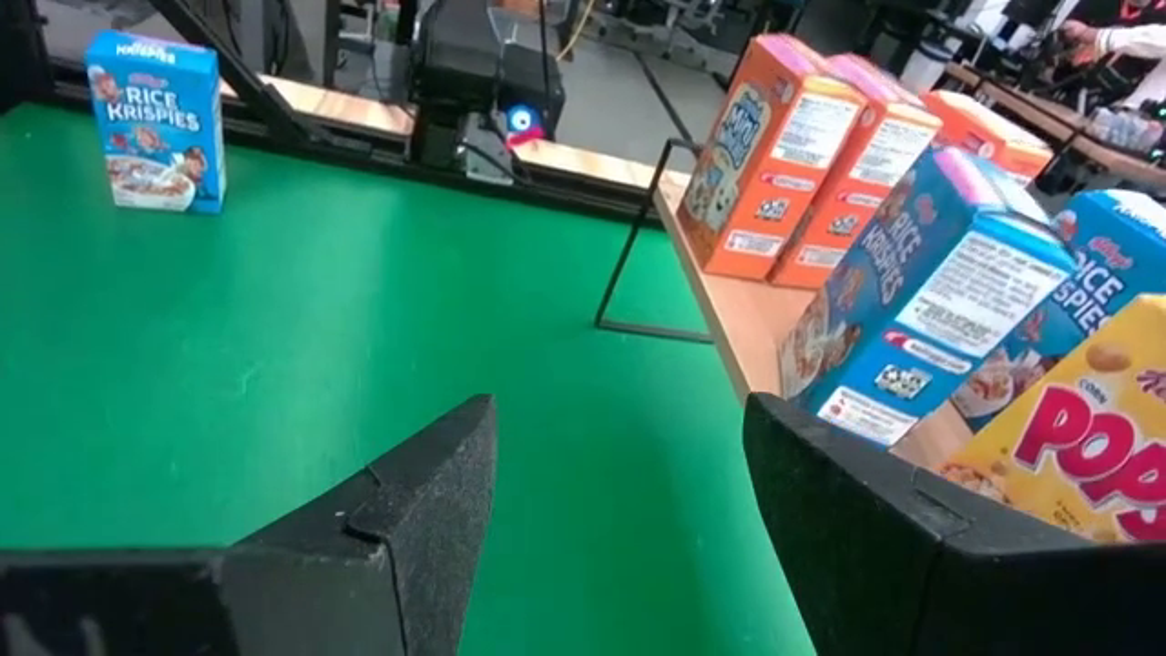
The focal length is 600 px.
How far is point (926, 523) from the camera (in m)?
0.063
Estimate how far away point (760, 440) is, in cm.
10.2
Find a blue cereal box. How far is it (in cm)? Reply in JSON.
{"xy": [957, 261], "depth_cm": 20.4}
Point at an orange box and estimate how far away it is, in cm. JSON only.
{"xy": [791, 110], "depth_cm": 29.7}
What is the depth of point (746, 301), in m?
0.352
